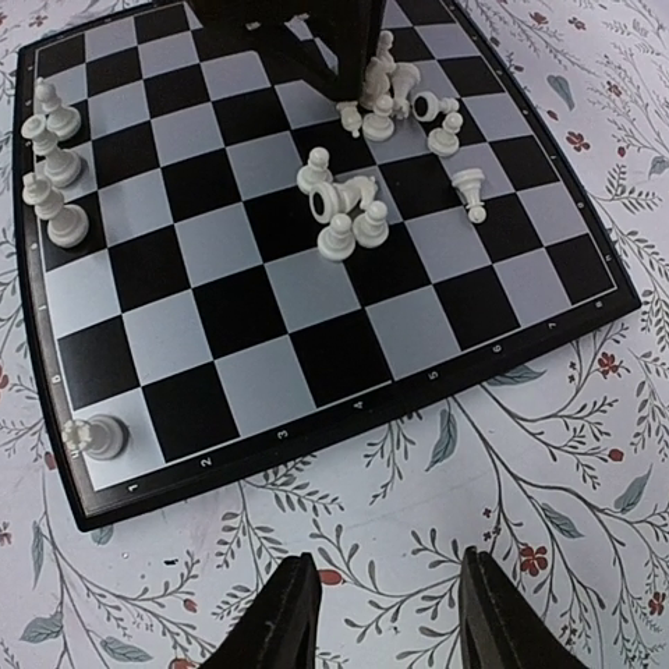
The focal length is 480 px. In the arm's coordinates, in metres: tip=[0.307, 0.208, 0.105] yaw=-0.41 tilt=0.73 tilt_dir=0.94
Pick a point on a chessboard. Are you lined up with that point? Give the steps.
Chessboard: pixel (200, 324)
Going straight down, the gripper lands at: (339, 521)
Offset right in the image ≈ -0.058 m
Offset up in the image ≈ 0.078 m
Image right, in the arm's axes = (cos(yaw), sin(yaw)) = (cos(-0.41), sin(-0.41)) = (0.917, -0.399)
Image up, in the arm's axes = (-sin(yaw), cos(yaw)) = (0.399, 0.917)
Move = offset right × image right + offset up × image up = -0.058 × (0.917, -0.399) + 0.078 × (0.399, 0.917) = (-0.022, 0.095) m
Target = tip + move = (0.307, 0.208) + (-0.022, 0.095) = (0.285, 0.303) m
Length of the move = √((-0.022)² + 0.095²) = 0.098 m
Lined up (within 0.02 m)? 0.098 ≥ 0.02, so no
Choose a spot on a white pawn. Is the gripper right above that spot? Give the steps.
White pawn: pixel (336, 243)
Going straight down, the gripper lands at: (339, 521)
Offset right in the image ≈ -0.004 m
Offset up in the image ≈ 0.112 m
Image right, in the arm's axes = (cos(yaw), sin(yaw)) = (cos(-0.41), sin(-0.41)) = (0.917, -0.399)
Image up, in the arm's axes = (-sin(yaw), cos(yaw)) = (0.399, 0.917)
Move = offset right × image right + offset up × image up = -0.004 × (0.917, -0.399) + 0.112 × (0.399, 0.917) = (0.041, 0.104) m
Target = tip + move = (0.307, 0.208) + (0.041, 0.104) = (0.348, 0.312) m
Length of the move = √(0.041² + 0.104²) = 0.112 m
Lined up (within 0.02 m)? 0.112 ≥ 0.02, so no
